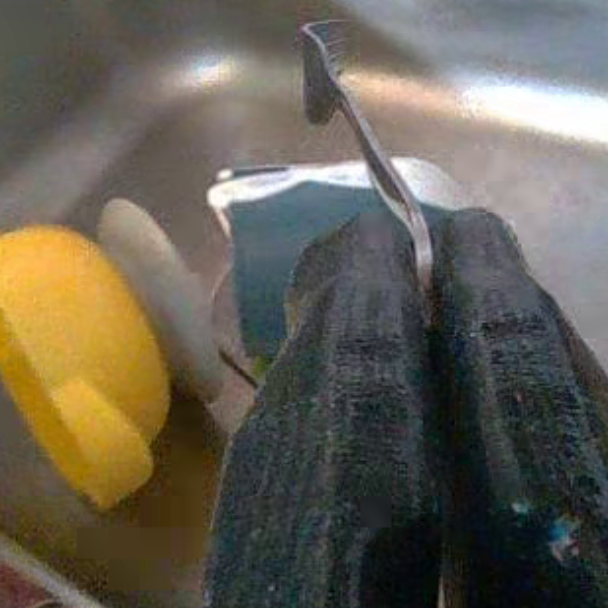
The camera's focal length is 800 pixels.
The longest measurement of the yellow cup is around 0.102 metres.
